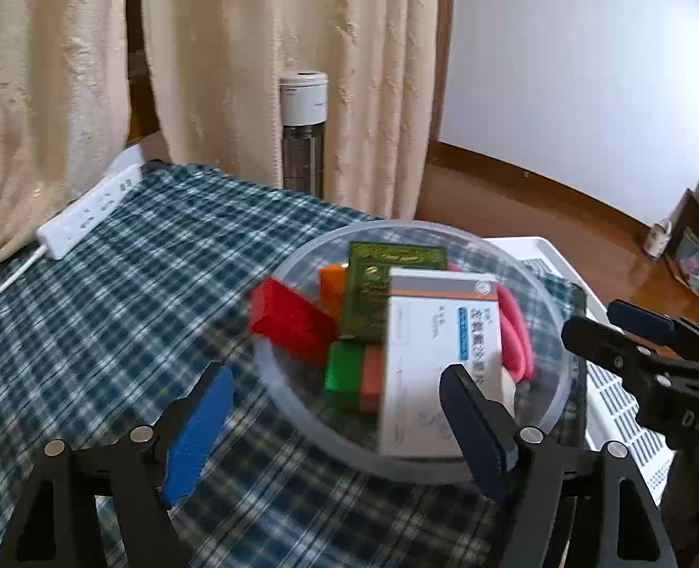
> checking depth order, the white medicine box at (x=441, y=339) or the white power strip at (x=92, y=210) nearer the camera? Answer in a sentence.
The white medicine box is closer to the camera.
> Point (x=337, y=431) — depth? Round it. Tell me briefly.
Close to 19 cm.
> am i right that the red brick at (x=288, y=317) is further from camera than the tower heater at (x=304, y=129)
Answer yes or no.
no
> Distance from camera: which is greater, point (x=340, y=532) or point (x=241, y=366)? Answer in a sentence.
Point (x=241, y=366) sits farther back.
> Point (x=502, y=435) and point (x=104, y=138): which one is nearer to the camera? Tell me briefly.
Point (x=502, y=435).
> Which has the larger depth value, point (x=405, y=84) or point (x=580, y=97)? Answer in a sentence.
Point (x=580, y=97) lies farther out.
> Estimate, in the real 3D scene, the distance from the red brick at (x=288, y=317) to the white power strip at (x=92, y=210). Round it. Tell me briefly.
About 35 cm apart.
> How far do you reckon point (x=104, y=138) is from the white medicine box at (x=441, y=339)? Round it. Tell me briefly.
About 42 cm, straight-line.
